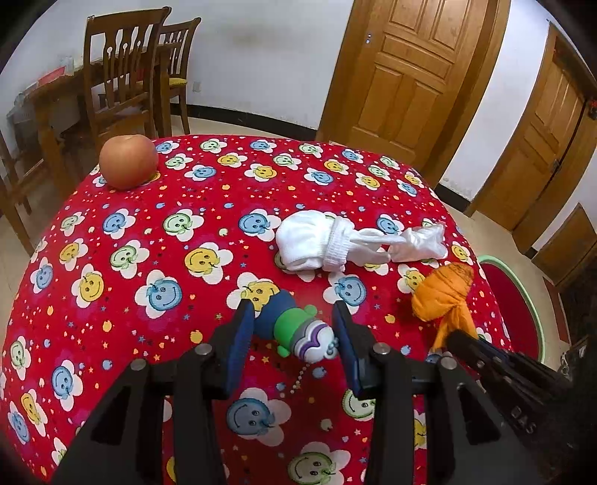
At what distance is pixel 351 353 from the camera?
78 millimetres

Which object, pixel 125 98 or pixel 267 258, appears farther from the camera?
pixel 125 98

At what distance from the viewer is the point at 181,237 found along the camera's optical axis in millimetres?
182

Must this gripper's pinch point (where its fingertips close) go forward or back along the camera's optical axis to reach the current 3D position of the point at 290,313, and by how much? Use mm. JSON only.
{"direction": "back", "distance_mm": 21}

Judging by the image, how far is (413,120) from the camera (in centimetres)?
136.7

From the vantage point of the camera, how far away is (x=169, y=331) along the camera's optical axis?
13.0cm

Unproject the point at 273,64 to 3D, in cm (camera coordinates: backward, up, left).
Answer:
(-122.1, 126.9, 15.4)

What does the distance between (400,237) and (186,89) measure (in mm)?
2157

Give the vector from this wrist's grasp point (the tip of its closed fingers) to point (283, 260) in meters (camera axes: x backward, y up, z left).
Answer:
(-0.032, 0.025, 0.009)

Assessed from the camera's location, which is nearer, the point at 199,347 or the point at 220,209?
the point at 199,347

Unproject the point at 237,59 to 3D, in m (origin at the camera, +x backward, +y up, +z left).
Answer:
(-1.229, 1.381, 0.427)

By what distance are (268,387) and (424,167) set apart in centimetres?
191.8

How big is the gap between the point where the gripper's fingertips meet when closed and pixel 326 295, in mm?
48

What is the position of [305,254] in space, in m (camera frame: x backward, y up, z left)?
(-0.157, -0.005, -0.007)

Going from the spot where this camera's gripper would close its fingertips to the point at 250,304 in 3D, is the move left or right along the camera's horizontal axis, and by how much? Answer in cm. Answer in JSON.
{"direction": "left", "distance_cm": 2.4}

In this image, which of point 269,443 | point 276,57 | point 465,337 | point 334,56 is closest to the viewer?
point 269,443

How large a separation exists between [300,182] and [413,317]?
0.19 meters

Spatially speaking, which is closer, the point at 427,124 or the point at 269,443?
the point at 269,443

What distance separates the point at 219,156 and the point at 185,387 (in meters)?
0.29

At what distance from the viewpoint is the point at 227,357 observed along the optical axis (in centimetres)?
7.5

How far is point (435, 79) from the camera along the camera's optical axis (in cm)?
106.6

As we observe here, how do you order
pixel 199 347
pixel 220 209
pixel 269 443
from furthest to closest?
pixel 220 209 > pixel 269 443 > pixel 199 347

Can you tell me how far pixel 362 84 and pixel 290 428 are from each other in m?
1.83

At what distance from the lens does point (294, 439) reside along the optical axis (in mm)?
100

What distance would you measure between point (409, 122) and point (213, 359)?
1.87m

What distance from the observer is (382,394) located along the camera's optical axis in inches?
2.19

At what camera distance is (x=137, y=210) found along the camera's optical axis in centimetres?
19.3
